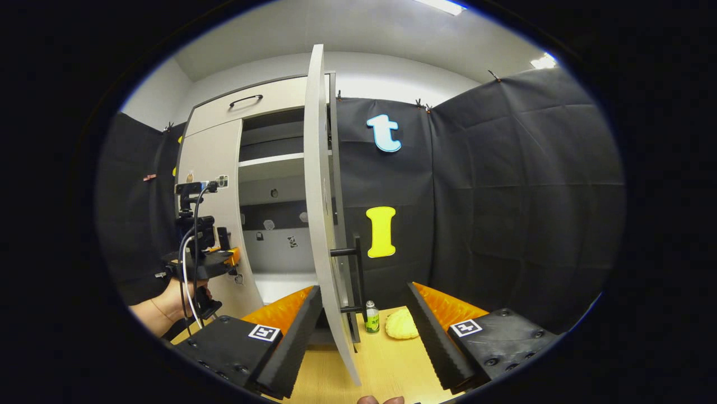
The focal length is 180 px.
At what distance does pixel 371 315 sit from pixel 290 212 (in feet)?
1.854

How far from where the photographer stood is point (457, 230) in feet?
3.018

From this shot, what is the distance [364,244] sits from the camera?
0.899 meters

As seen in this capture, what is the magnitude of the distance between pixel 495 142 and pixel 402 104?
0.698 meters

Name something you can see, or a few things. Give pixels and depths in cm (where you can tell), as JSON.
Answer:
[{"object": "shoe cabinet", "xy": [269, 185], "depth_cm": 68.1}, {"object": "desk", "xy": [386, 365]}]

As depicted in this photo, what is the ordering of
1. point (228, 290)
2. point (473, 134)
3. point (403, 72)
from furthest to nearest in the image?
point (403, 72), point (473, 134), point (228, 290)

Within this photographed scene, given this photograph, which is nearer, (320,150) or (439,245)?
(320,150)

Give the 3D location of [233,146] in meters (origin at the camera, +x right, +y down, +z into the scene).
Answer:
(-0.319, -0.173, 0.351)

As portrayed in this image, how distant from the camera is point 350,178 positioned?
88.5 cm

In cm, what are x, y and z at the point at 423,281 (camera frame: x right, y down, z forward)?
(39.4, 53.0, 97.7)

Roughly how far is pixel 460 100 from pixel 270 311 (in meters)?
1.300

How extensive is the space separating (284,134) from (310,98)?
513 millimetres

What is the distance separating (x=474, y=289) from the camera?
2.452 ft

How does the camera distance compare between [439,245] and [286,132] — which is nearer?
[286,132]

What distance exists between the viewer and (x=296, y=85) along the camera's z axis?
39.8 centimetres

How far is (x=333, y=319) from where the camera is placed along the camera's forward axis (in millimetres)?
171

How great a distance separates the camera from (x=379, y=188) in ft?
3.021

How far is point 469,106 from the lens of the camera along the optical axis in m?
0.755
